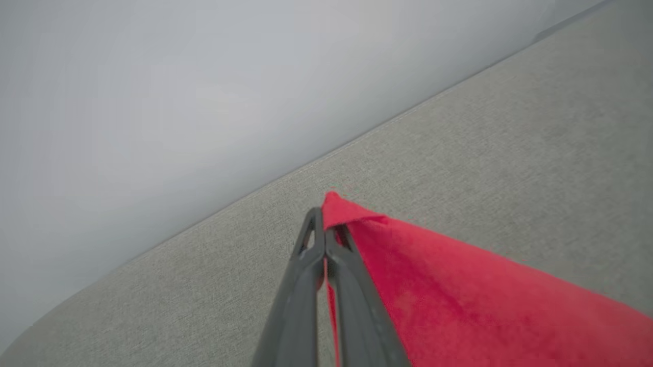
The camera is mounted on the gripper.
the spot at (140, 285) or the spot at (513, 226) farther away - The spot at (140, 285)
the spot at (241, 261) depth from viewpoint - 0.223 m
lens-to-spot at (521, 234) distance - 0.188 m
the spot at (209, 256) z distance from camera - 0.232 m
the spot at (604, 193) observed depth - 0.186 m
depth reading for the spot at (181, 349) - 0.197 m
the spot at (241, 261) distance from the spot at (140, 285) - 0.108 m
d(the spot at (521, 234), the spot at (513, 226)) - 0.008 m
